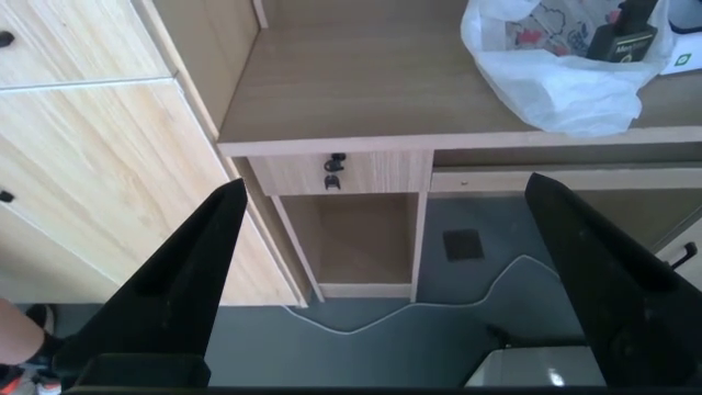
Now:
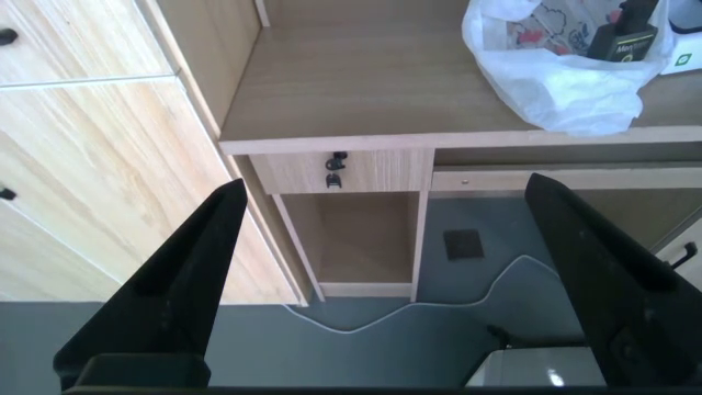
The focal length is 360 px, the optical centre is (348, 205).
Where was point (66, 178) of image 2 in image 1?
[64, 180]
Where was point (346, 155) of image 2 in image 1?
[344, 156]
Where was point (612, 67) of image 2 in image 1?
[612, 68]
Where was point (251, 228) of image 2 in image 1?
[251, 230]
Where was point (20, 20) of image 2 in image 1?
[16, 22]
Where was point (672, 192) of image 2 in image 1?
[672, 192]
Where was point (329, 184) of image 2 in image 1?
[328, 186]
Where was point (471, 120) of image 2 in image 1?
[470, 121]
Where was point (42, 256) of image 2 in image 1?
[40, 258]
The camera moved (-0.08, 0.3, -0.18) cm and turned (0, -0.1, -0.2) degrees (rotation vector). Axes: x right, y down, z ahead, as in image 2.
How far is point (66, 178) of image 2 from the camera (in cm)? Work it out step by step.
Same point in image 1: (64, 180)
Lens distortion: small
Without the rotation = (64, 180) rotated by (0, 0.1, 0.2) degrees = (65, 179)
Parallax in x = 65 − 66 = -1 px, too small to triangulate
Estimated depth ≈ 60.4 cm
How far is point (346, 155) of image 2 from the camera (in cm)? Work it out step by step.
Same point in image 1: (344, 156)
Lens distortion: small
Without the rotation = (344, 156) rotated by (0, 0.1, 0.2) degrees = (345, 156)
Parallax in x = 345 − 346 = -1 px, too small to triangulate
Estimated depth ≈ 55.3 cm
